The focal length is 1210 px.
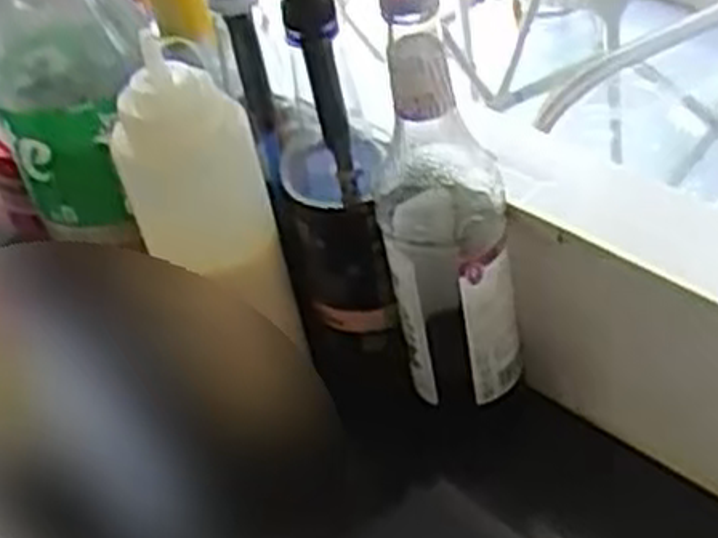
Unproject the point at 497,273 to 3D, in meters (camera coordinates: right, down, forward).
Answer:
(0.080, 0.002, 0.692)

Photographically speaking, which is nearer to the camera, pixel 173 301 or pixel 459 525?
pixel 459 525

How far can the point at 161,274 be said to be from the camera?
756 millimetres

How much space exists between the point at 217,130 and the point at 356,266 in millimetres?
132

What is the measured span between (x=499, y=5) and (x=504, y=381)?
160.3 cm

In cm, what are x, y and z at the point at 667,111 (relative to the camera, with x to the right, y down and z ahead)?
(39.6, -20.3, 154.2)

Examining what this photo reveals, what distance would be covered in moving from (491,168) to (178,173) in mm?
171

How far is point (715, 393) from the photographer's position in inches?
25.92

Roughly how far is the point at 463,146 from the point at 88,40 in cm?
23.2

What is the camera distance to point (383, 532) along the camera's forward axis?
2.159 feet

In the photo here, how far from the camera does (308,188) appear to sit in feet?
2.559

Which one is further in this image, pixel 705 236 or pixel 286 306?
pixel 286 306

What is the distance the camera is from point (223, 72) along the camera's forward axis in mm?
767

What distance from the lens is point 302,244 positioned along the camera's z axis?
735 mm

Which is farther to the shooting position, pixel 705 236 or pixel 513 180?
pixel 513 180

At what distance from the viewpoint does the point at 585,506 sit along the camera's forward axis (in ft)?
2.434

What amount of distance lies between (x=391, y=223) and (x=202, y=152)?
0.107 meters

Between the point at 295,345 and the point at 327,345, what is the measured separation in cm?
2.0

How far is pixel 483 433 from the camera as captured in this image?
2.566ft

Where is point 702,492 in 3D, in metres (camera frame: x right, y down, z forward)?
(0.206, 0.134, 0.704)

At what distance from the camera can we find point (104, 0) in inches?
27.95
